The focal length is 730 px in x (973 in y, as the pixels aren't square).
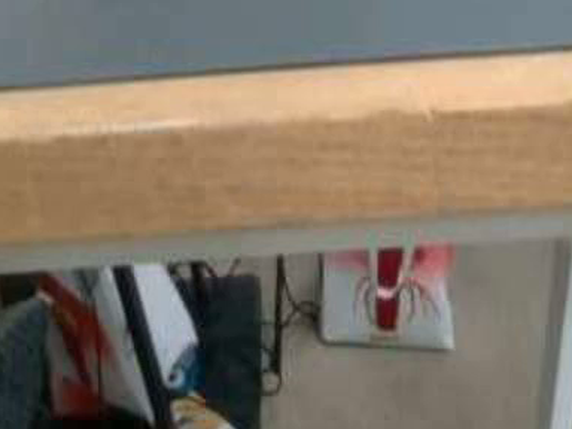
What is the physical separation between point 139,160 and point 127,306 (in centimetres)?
91.2

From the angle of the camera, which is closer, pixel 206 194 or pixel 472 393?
pixel 206 194

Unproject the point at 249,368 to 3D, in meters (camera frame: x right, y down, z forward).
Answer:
(-0.070, 0.222, 1.362)

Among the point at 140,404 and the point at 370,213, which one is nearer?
the point at 370,213

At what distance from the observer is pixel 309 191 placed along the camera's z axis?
159 mm

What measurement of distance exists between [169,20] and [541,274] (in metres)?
1.694

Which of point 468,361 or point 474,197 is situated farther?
point 468,361

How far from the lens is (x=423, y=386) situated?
1436mm

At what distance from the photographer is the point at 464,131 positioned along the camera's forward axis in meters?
0.155

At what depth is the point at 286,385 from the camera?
146.4 centimetres

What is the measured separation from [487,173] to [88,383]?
115.7cm

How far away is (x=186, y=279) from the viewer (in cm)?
158.9

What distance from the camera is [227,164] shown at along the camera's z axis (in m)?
0.155

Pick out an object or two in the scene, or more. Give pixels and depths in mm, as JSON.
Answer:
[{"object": "table", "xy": [306, 148], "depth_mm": 154}]

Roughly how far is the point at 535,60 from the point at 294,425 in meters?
1.217

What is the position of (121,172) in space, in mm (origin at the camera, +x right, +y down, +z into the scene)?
(-35, -7, 156)

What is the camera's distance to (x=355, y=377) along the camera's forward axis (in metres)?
1.474

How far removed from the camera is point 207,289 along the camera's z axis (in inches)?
63.23
